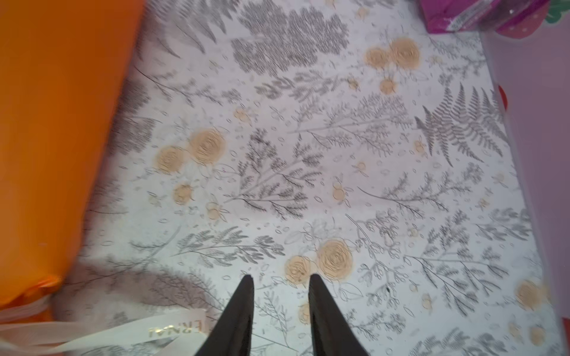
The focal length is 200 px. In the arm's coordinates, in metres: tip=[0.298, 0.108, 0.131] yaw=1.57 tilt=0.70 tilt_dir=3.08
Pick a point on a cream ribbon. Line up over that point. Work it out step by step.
Cream ribbon: pixel (149, 328)
Where the gripper would land: (274, 252)
Error right in the picture ≈ -0.105 m
Error up in the picture ≈ -0.051 m
Picture right, in the arm's axes = (cos(yaw), sin(yaw)) = (cos(1.57), sin(1.57)) = (0.001, 1.000)
Picture up, in the arm's axes = (-sin(yaw), cos(yaw)) = (-1.000, 0.001)
Move = error right * picture right + error up * picture up = -0.105 * (0.001, 1.000) + (-0.051) * (-1.000, 0.001) = (0.051, -0.105) m
New position = tip + move = (0.298, 0.108) + (0.051, -0.105) = (0.349, 0.003) m
Distance to move = sqrt(0.051^2 + (-0.105)^2) = 0.117 m
Lined up already (within 0.02 m)? 0.117 >= 0.02, so no
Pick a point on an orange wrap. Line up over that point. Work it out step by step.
Orange wrap: pixel (66, 42)
Where the gripper would land: (274, 252)
Error right in the picture ≈ -0.160 m
Error up in the picture ≈ 0.155 m
Picture right, in the arm's axes = (cos(yaw), sin(yaw)) = (cos(1.57), sin(1.57)) = (0.001, 1.000)
Picture up, in the arm's axes = (-sin(yaw), cos(yaw)) = (-1.000, 0.001)
Move = error right * picture right + error up * picture up = -0.160 * (0.001, 1.000) + 0.155 * (-1.000, 0.001) = (-0.155, -0.160) m
New position = tip + move = (0.298, 0.108) + (-0.155, -0.160) = (0.143, -0.052) m
Distance to move = sqrt((-0.155)^2 + (-0.160)^2) = 0.223 m
Lined up already (within 0.02 m)? 0.223 >= 0.02, so no
